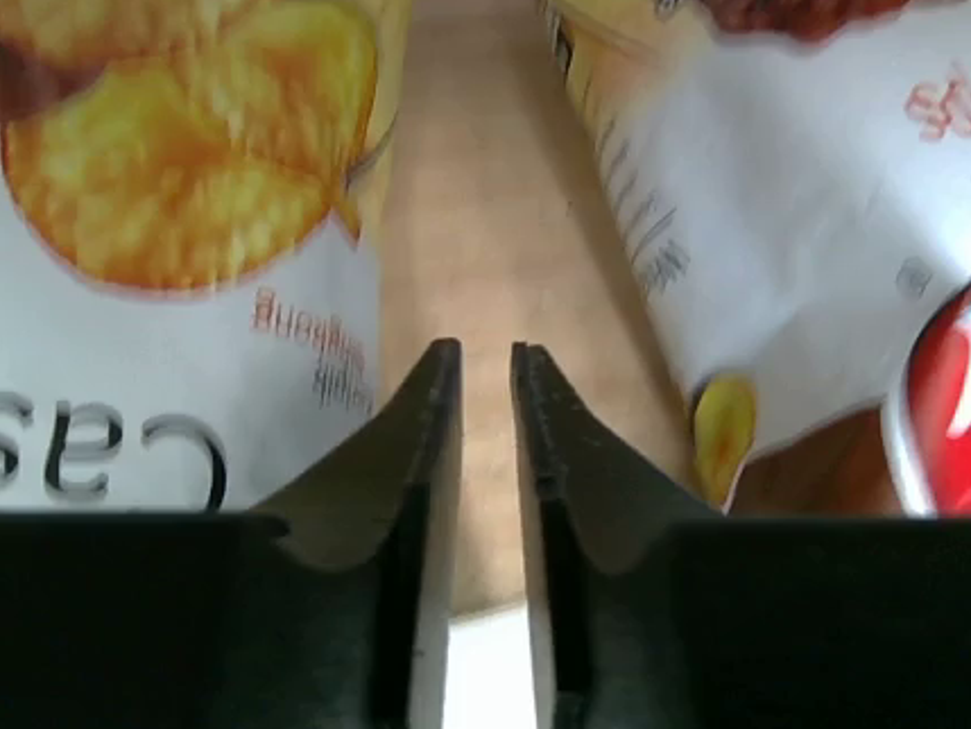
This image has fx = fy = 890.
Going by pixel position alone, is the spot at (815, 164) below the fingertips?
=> no
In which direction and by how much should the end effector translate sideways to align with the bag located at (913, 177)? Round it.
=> 7 cm to the right
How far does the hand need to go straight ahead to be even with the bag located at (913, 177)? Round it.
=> 3 cm
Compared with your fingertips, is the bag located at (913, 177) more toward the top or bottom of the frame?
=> top
